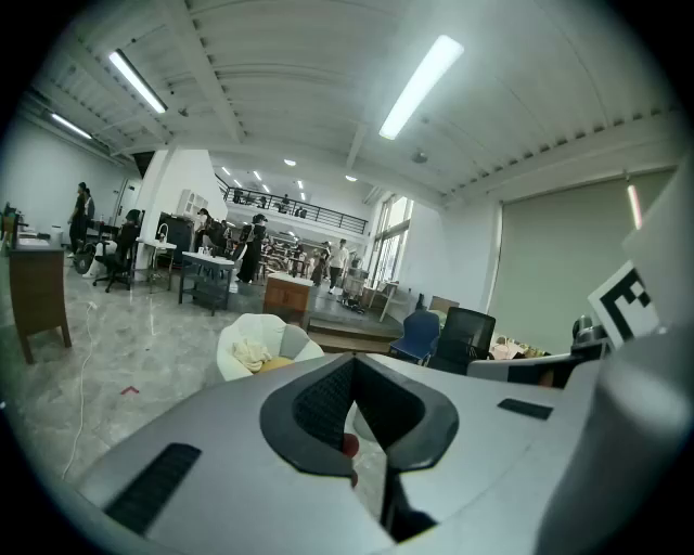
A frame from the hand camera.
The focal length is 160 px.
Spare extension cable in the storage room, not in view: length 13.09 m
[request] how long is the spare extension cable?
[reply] The spare extension cable is 13.09 m long.
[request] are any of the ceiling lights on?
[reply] Yes, several of the ceiling lights are on.
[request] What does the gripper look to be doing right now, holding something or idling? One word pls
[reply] Idling
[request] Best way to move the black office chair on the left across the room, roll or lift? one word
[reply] Roll
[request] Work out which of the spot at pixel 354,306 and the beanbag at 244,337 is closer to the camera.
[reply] beanbag at 244,337
